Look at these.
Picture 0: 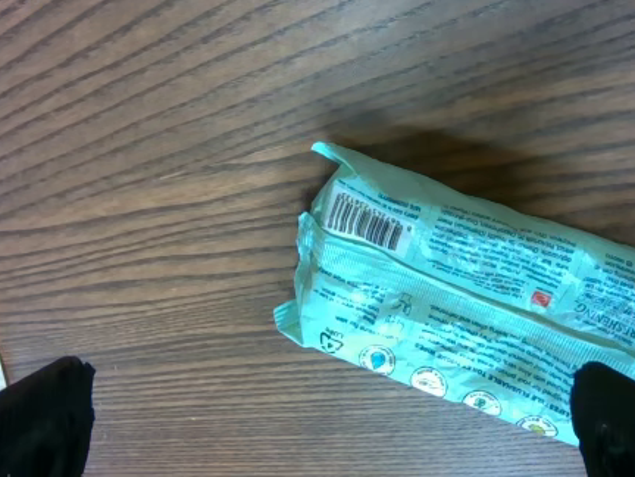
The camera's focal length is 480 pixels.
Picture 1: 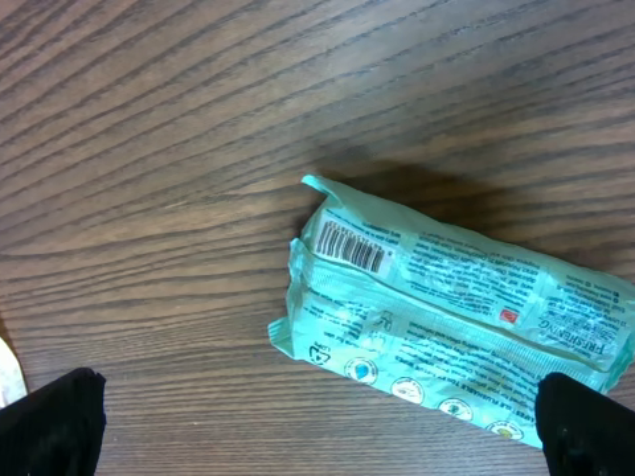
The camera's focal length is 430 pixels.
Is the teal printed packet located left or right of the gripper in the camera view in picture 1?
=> right
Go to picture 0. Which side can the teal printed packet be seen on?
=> right
